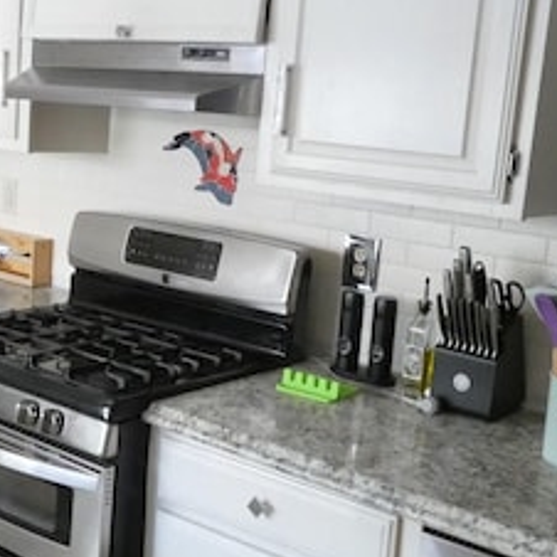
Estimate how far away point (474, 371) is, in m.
1.986
